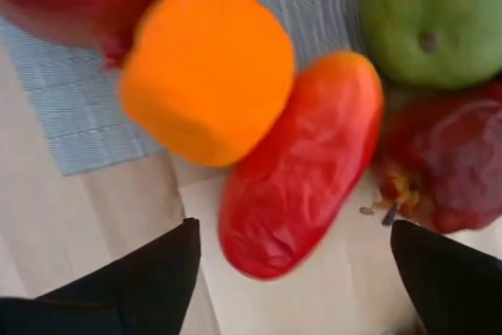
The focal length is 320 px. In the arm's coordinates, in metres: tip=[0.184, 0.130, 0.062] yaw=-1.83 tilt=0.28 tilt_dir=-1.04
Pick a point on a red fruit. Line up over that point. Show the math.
Red fruit: at (291, 183)
Where the gripper would land: (283, 209)
Error right in the picture ≈ 0.003 m
Error up in the picture ≈ 0.011 m
Picture right, in the arm's axes = (cos(yaw), sin(yaw)) = (cos(-1.83), sin(-1.83)) = (-0.256, -0.967)
Picture up, in the arm's axes = (-sin(yaw), cos(yaw)) = (0.967, -0.256)
Move = error right * picture right + error up * picture up = 0.003 * (-0.256, -0.967) + 0.011 * (0.967, -0.256) = (0.010, -0.006) m
Target = tip + move = (0.184, 0.130) + (0.010, -0.006) = (0.194, 0.124) m
Distance to move = sqrt(0.010^2 + (-0.006)^2) = 0.012 m
Already lined up (within 0.02 m)? 0.012 < 0.02, so yes
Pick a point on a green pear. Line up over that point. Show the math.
Green pear: at (443, 43)
Where the gripper would land: (283, 209)
Error right in the picture ≈ 0.072 m
Error up in the picture ≈ 0.072 m
Picture right, in the arm's axes = (cos(yaw), sin(yaw)) = (cos(-1.83), sin(-1.83)) = (-0.256, -0.967)
Picture up, in the arm's axes = (-sin(yaw), cos(yaw)) = (0.967, -0.256)
Move = error right * picture right + error up * picture up = 0.072 * (-0.256, -0.967) + 0.072 * (0.967, -0.256) = (0.051, -0.088) m
Target = tip + move = (0.184, 0.130) + (0.051, -0.088) = (0.235, 0.042) m
Distance to move = sqrt(0.051^2 + (-0.088)^2) = 0.102 m
Already lined up (within 0.02 m)? 0.102 >= 0.02, so no
